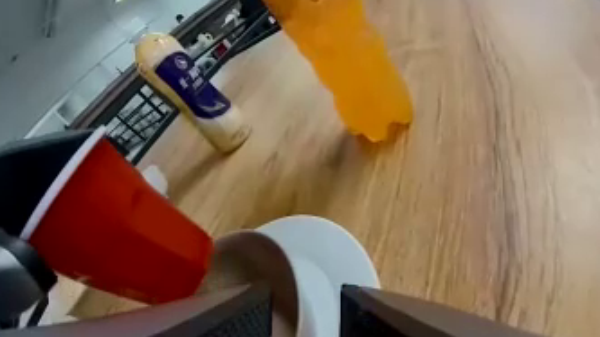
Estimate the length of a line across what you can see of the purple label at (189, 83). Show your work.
Real span ≈ 10.1 cm
Endpoints: (166, 58), (219, 114)
Span in the image = √((219 - 166)² + (114 - 58)²) = 77 px
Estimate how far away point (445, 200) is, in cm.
15.6
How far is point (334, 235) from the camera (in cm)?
17.4
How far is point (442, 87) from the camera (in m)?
0.228
